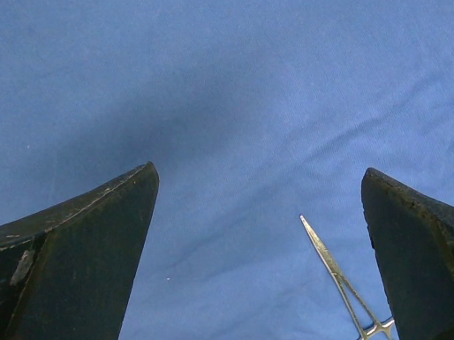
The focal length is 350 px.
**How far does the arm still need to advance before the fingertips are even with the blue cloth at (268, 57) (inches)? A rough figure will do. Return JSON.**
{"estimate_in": 4}

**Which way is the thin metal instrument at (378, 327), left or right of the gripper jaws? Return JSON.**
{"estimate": "right"}

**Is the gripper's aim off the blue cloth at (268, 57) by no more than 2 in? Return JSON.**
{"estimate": true}

